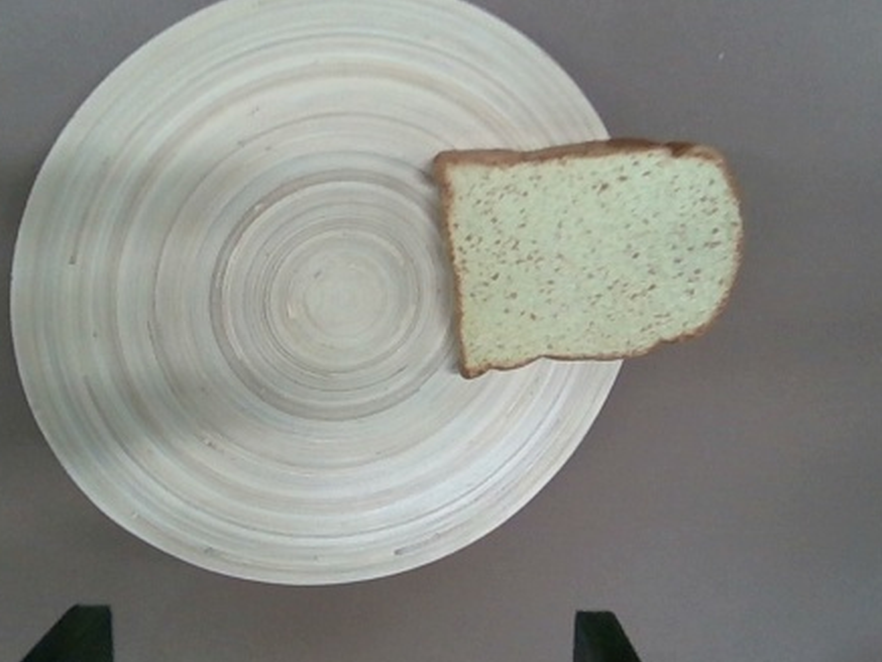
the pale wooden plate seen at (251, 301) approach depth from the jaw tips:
23 cm
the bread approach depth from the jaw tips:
22 cm
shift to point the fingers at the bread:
10 cm to the right, 8 cm up
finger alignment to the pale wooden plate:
6 cm to the left, 6 cm up
